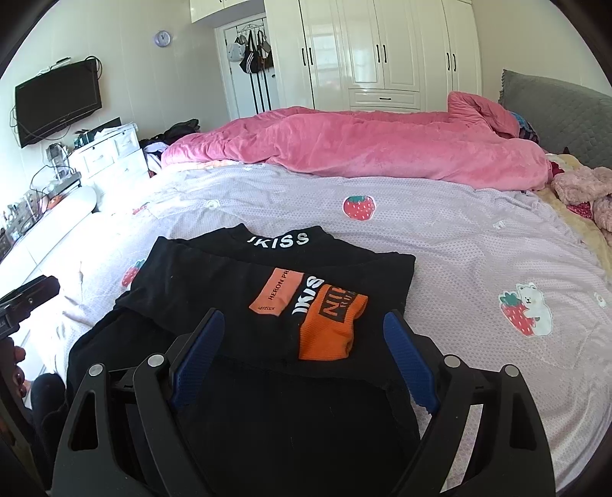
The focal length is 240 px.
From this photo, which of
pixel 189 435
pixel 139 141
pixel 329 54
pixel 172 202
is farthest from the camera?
pixel 329 54

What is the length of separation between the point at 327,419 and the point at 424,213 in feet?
1.137

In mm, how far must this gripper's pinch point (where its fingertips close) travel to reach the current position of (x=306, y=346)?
90

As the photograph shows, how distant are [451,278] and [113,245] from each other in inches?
26.11

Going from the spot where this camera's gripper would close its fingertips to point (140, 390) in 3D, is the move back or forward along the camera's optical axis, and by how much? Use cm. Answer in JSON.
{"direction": "back", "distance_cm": 7.9}

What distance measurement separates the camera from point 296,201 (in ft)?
1.479

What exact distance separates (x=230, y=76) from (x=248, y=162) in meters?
3.119

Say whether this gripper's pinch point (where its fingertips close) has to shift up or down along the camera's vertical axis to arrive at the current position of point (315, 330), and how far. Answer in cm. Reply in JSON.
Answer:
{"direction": "down", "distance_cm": 3.9}

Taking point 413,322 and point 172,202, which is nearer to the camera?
point 413,322

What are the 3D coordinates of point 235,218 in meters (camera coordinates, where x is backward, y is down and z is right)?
(-0.430, -0.061, -0.131)

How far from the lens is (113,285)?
0.314 m

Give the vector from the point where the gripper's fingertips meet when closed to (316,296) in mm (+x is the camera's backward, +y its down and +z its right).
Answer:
(-120, 12, 12)

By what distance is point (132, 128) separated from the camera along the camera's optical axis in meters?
1.216

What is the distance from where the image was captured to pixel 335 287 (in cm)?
25.2

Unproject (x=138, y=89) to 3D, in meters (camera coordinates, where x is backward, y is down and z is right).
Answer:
(-1.381, -1.520, -1.561)

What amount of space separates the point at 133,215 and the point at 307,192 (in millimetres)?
491

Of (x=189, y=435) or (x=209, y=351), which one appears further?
(x=189, y=435)

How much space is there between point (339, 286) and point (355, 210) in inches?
7.41

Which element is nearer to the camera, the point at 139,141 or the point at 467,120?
the point at 467,120

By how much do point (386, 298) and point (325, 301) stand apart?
66 mm

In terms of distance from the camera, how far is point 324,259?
0.306 meters

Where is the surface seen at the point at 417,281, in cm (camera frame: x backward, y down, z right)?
(-26.3, 3.8, 13.8)

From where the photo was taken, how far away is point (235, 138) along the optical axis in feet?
2.449

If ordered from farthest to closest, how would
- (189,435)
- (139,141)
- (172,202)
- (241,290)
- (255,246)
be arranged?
(139,141) > (172,202) > (255,246) > (241,290) > (189,435)

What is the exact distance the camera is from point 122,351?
201 mm

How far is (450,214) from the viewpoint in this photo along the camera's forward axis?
0.353 metres

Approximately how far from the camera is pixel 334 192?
45.8cm
